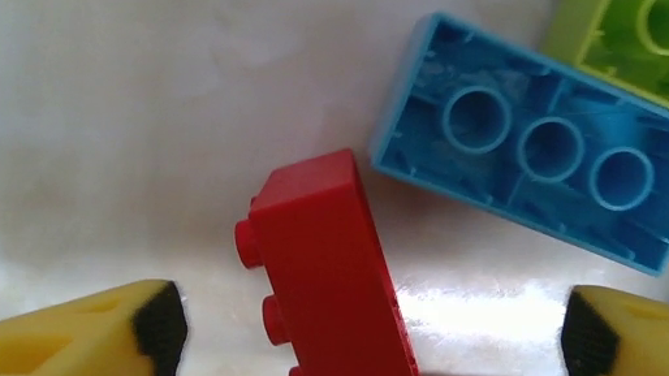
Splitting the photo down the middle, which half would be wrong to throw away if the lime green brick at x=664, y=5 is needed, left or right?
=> Right
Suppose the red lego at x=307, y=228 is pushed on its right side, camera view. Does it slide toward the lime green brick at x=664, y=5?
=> No
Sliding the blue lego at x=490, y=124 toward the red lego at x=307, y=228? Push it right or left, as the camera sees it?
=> Left
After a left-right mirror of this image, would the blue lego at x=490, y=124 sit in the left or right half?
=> Left
